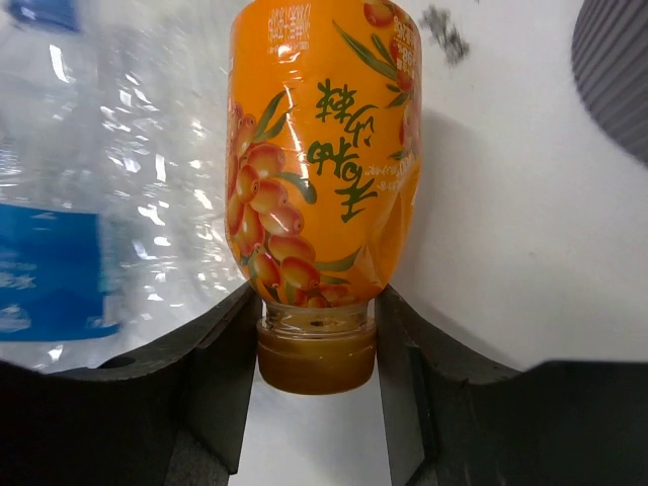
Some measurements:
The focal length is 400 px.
Query: Give the pixel coordinates of the short orange bottle.
Result: (324, 152)
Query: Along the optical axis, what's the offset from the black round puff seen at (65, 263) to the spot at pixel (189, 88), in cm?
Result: Not visible
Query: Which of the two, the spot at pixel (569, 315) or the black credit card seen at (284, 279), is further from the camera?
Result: Not visible
